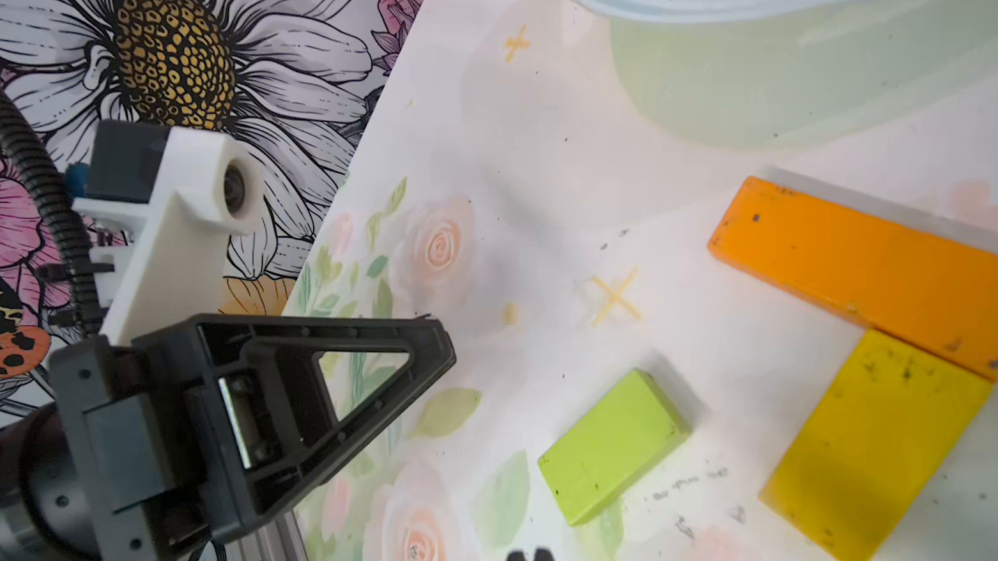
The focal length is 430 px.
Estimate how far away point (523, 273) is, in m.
0.234
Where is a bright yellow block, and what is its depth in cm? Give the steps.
Pixel: (894, 413)
Edges: (806, 535), (933, 356)
Size in pixels = √((933 - 806)² + (535 - 356)²) = 219 px
Physical size ≈ 5.9 cm
Distance = focal length · physical size / size in pixels = 430 · 5.9 / 219 = 11.6 cm
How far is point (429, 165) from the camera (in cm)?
30.8
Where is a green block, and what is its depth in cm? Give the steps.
Pixel: (634, 427)
Edges: (553, 493), (666, 397)
Size in pixels = √((666 - 553)² + (493 - 397)²) = 148 px
Physical size ≈ 6.3 cm
Distance = focal length · physical size / size in pixels = 430 · 6.3 / 148 = 18.3 cm
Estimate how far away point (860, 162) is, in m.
0.147
